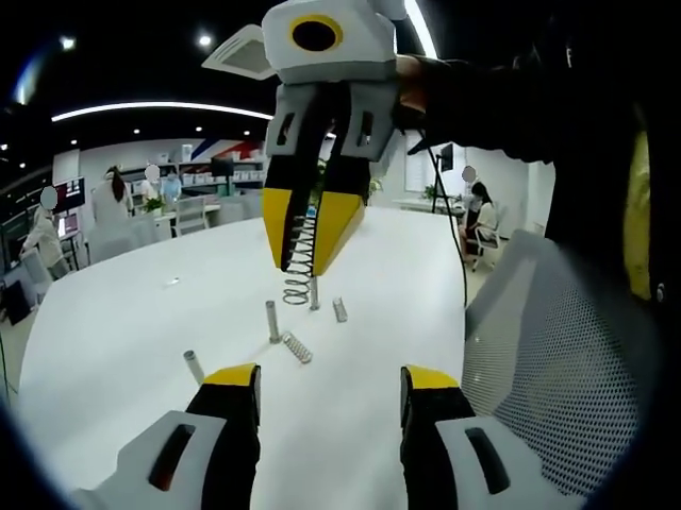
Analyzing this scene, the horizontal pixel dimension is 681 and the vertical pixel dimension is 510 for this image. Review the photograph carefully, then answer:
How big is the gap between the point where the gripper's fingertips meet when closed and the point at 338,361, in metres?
0.139

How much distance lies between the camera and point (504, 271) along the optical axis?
0.923 feet

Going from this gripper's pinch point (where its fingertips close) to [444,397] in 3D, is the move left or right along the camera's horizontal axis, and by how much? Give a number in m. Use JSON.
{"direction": "right", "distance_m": 0.040}

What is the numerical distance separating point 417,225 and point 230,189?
403.2 cm

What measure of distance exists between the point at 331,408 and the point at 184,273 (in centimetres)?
51.0

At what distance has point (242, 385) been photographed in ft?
0.244

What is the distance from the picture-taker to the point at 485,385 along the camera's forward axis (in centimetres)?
17.8

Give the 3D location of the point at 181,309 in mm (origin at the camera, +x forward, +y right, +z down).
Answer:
(328, -278, 82)

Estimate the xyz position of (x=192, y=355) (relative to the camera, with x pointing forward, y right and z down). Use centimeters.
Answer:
(15.8, -12.8, 8.1)

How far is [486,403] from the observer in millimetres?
154

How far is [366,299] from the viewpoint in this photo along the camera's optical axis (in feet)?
1.276

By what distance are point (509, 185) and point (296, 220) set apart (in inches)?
226.56

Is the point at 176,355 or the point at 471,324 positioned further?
the point at 471,324

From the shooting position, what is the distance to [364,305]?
371 millimetres

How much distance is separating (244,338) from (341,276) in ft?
0.852

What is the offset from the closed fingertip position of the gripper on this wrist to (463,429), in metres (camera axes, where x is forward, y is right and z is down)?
(-0.067, 0.037, -0.006)

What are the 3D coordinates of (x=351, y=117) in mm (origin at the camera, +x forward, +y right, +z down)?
(112, 9, -87)

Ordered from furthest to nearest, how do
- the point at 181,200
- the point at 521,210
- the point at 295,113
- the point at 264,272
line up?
1. the point at 521,210
2. the point at 181,200
3. the point at 264,272
4. the point at 295,113

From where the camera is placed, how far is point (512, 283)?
0.251 m

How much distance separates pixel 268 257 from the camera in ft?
2.020

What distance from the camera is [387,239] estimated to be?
82.5 centimetres

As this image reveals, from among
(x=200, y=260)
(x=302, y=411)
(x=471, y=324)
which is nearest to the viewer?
(x=302, y=411)

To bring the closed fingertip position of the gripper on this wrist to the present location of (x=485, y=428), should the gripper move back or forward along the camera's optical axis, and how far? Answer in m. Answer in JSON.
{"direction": "back", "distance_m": 0.071}

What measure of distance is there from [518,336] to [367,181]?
0.766 feet

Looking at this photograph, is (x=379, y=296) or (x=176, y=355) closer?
(x=176, y=355)

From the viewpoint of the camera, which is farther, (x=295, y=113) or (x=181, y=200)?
(x=181, y=200)

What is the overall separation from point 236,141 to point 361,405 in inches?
279.39
